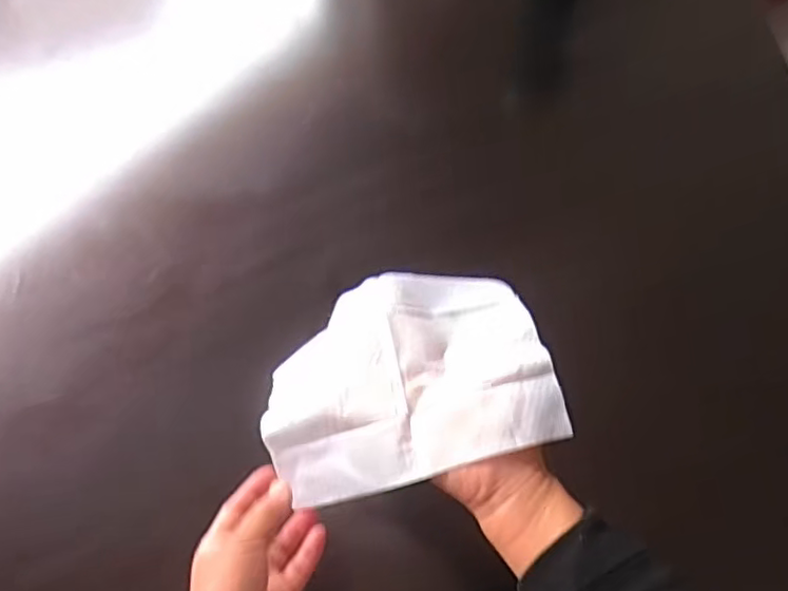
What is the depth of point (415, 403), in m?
0.420
